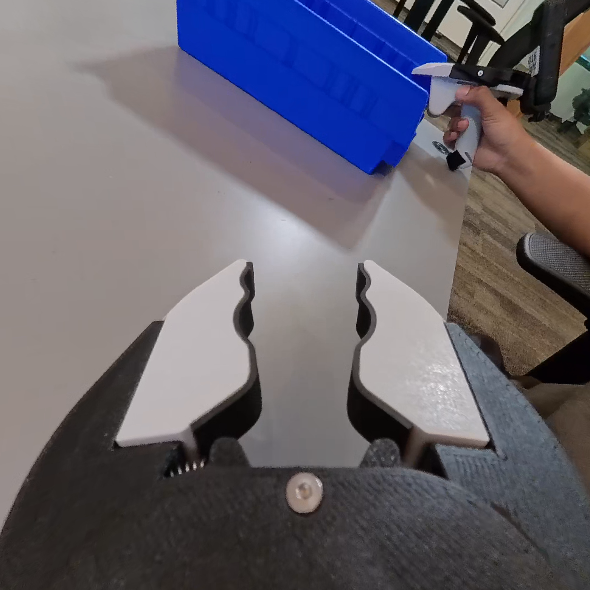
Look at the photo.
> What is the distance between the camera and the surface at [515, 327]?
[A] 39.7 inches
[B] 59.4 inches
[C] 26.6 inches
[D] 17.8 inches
B
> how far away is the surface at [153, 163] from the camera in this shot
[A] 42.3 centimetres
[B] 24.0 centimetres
B
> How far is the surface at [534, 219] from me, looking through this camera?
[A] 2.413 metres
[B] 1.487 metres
A
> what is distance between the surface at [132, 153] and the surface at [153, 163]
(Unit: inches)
0.6 inches
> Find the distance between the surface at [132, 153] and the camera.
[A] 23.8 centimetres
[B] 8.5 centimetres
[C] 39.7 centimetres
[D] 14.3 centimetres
A
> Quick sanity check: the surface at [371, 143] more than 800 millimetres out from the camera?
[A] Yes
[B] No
B
